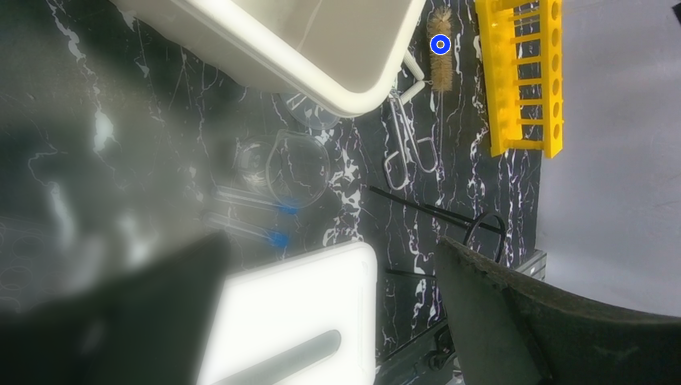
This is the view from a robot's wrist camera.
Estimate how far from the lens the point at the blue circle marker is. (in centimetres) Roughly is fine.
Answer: 42
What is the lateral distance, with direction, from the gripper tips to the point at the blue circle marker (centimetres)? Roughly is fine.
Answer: 13 right
